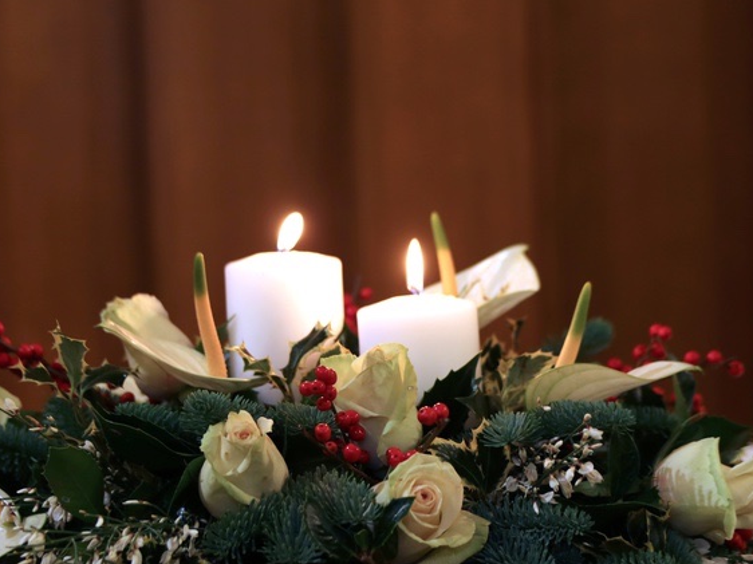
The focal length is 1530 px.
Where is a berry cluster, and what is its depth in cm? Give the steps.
Location: (353, 425)
Edge pixels: (300, 394), (430, 438)
Size in pixels = √((430 - 300)² + (438 - 394)²) = 137 px
Physical size ≈ 7.8 cm
Depth = focal length · physical size / size in pixels = 1530 · 7.8 / 137 = 87.1 cm
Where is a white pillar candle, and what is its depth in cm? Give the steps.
Location: (282, 299)
Edge pixels: (239, 375), (302, 216)
Size in pixels = √((302 - 239)² + (375 - 216)²) = 171 px
Physical size ≈ 11.1 cm
Depth = focal length · physical size / size in pixels = 1530 · 11.1 / 171 = 99.3 cm
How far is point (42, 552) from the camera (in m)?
0.819
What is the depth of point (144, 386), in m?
0.974
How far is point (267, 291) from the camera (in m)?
0.980
